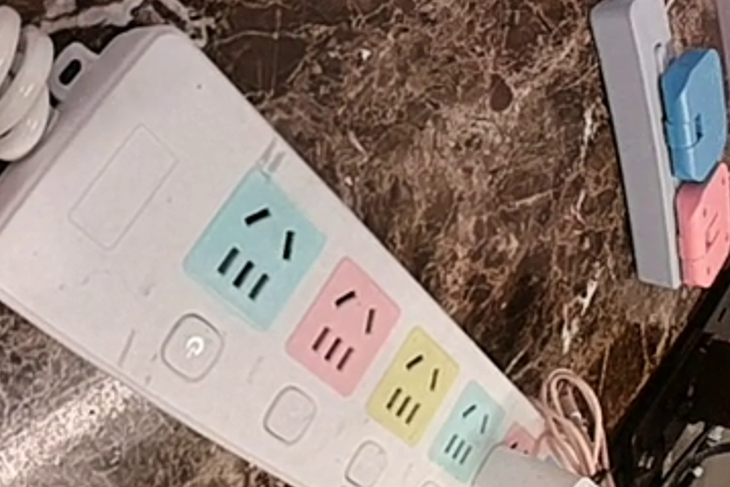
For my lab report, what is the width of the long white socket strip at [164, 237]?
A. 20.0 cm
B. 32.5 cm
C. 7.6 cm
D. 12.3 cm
C.
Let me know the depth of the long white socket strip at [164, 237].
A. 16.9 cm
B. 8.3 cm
A.
